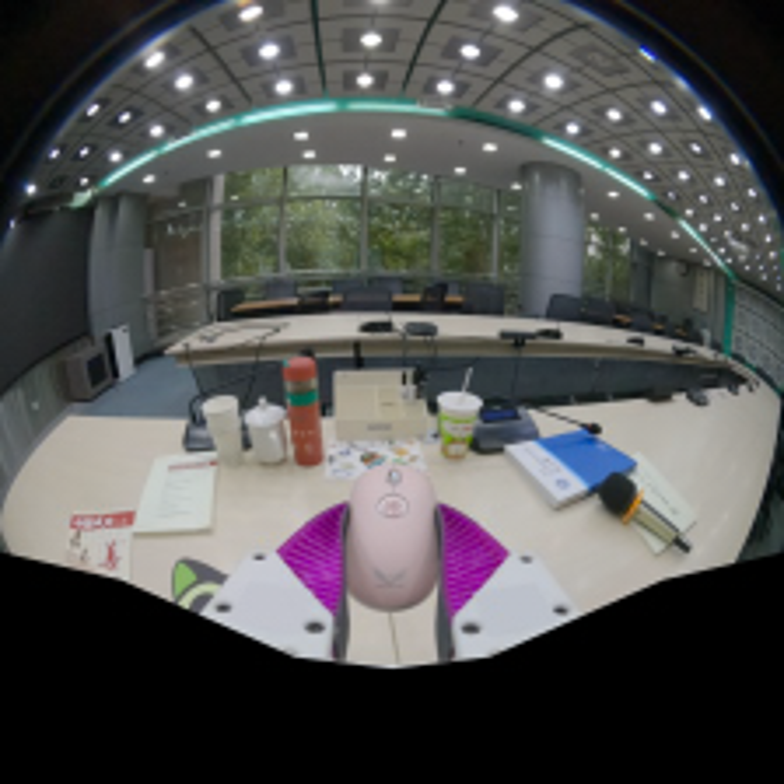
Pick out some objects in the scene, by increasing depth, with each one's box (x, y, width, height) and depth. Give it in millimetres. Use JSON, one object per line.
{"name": "white paper cup", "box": [203, 396, 39, 70], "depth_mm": 540}
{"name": "red thermos bottle", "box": [284, 357, 38, 109], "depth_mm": 548}
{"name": "blue and white book", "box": [504, 430, 133, 78], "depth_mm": 559}
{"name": "white lidded mug", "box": [245, 399, 42, 63], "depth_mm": 562}
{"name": "white paper cup", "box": [438, 392, 45, 66], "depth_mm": 589}
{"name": "beige box", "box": [332, 368, 95, 73], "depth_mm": 740}
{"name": "black desk microphone", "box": [483, 396, 119, 38], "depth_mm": 750}

